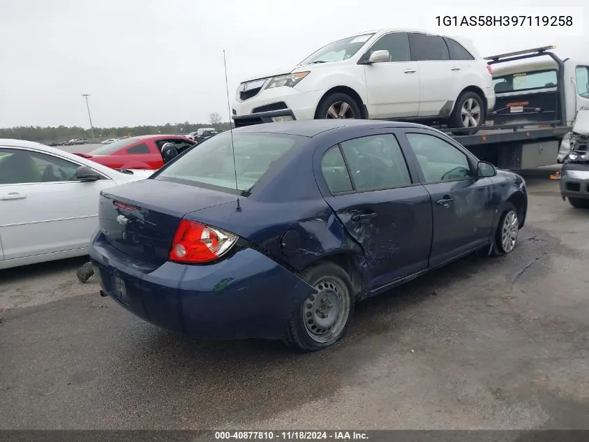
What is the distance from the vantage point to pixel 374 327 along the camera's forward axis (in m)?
3.59

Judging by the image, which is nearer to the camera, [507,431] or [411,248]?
[507,431]

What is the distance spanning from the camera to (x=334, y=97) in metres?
6.43

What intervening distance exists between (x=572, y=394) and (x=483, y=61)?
6.99 meters

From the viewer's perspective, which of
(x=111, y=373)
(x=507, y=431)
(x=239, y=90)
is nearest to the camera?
(x=507, y=431)

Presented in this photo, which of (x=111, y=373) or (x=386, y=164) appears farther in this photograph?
(x=386, y=164)

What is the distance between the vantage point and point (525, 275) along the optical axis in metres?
4.63

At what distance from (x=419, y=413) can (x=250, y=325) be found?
3.40 feet

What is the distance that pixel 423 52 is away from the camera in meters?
7.48

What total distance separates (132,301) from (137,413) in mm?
650

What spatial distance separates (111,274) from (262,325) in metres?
1.07

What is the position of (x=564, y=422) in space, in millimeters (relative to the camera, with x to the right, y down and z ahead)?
(1382, 1027, 2454)

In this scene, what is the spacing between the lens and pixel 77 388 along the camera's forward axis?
289 centimetres

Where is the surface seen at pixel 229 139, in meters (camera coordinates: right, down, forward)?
(-0.53, -0.66, 3.89)

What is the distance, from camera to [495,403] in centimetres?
262

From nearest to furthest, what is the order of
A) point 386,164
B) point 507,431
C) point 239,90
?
point 507,431 → point 386,164 → point 239,90

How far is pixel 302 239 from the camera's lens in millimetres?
2943

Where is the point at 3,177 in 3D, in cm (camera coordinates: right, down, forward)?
(-293, -44, 484)

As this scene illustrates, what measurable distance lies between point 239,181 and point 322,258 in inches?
29.2

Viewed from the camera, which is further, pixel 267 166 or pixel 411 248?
pixel 411 248

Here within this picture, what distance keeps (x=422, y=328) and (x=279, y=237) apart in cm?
144

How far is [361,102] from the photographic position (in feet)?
22.0

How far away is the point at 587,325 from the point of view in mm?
3504
